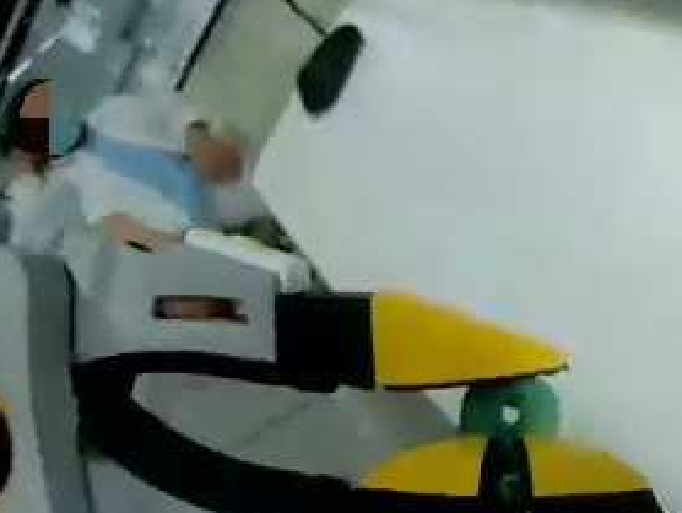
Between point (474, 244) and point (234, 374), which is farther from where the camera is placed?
point (474, 244)

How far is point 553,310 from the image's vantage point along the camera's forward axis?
26.1 centimetres

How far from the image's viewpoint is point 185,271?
125 mm

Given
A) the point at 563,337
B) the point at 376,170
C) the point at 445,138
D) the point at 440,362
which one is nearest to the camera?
the point at 440,362

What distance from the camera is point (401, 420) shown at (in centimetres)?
34.8

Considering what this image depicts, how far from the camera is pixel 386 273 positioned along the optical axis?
1.252ft

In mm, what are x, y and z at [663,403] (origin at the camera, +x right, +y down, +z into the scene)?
(142, 74, 200)

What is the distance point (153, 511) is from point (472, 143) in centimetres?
29.9

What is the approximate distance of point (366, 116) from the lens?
0.459 meters

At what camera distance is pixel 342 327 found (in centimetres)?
11.8

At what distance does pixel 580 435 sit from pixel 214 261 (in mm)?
202

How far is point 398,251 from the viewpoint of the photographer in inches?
14.82

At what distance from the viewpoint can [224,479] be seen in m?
0.138

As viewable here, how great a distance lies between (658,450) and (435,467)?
16.9cm

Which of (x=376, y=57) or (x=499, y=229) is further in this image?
(x=376, y=57)

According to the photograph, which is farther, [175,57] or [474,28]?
[175,57]

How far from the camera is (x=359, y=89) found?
48.4cm

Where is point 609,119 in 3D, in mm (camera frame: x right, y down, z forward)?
(149, -77, 257)

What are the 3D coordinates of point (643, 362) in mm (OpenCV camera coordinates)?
(139, 54, 213)

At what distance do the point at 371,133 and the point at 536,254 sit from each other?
0.213 meters

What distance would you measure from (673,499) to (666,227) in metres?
0.136

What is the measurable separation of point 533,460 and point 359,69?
464mm

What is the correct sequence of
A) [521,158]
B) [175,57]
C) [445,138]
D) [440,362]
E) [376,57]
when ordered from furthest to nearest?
[175,57] → [376,57] → [445,138] → [521,158] → [440,362]
